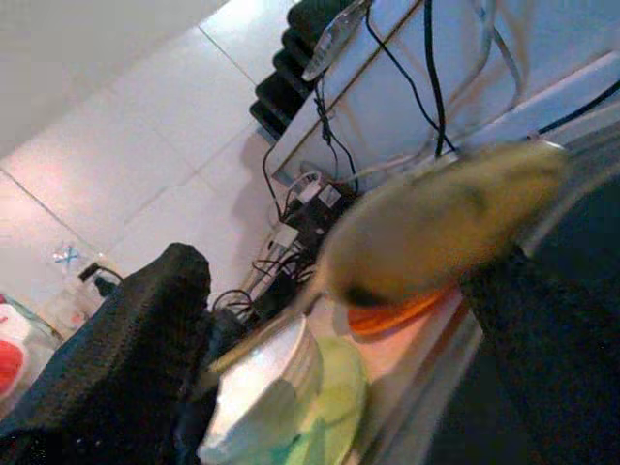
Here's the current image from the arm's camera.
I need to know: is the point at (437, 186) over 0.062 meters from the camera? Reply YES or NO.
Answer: YES
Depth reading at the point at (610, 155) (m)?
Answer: 0.303 meters
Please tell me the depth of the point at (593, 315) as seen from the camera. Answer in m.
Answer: 0.064 meters
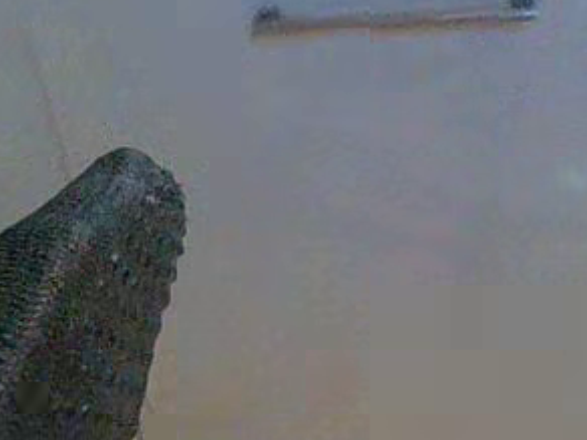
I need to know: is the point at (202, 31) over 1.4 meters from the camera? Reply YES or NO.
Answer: NO
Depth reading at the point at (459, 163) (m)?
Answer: 0.606 meters
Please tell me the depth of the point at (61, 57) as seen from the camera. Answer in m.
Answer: 0.612 meters
